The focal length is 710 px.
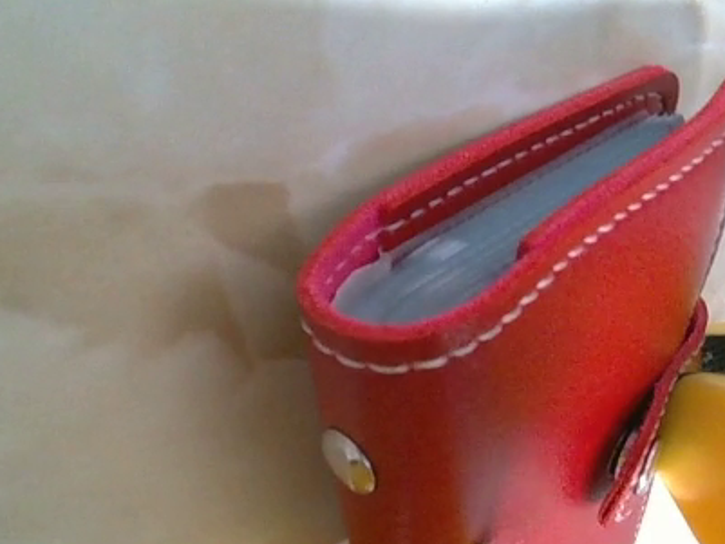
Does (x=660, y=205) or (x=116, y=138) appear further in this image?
(x=660, y=205)

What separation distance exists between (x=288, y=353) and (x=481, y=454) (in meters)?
0.024

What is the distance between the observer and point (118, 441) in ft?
0.225

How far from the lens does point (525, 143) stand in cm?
8.2

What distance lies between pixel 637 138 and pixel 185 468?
0.068 metres

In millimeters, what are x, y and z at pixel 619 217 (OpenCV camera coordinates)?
(28, -6, 75)

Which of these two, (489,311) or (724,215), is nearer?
(489,311)

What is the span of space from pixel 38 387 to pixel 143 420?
0.011m

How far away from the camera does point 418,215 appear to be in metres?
0.075

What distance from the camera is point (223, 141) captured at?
0.063 metres

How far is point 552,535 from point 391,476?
48 millimetres

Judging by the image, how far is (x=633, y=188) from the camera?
7.6 cm

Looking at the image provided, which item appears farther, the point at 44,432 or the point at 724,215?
the point at 724,215

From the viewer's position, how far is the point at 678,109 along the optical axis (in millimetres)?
111

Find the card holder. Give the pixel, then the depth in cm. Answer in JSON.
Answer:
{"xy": [532, 380], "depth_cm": 7.3}

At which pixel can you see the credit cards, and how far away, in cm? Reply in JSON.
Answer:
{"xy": [478, 243], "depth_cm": 7.4}

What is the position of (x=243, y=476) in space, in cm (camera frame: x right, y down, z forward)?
(-1.4, 2.4, 8.1)

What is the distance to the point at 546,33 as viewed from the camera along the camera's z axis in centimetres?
8.4

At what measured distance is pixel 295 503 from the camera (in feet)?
0.292
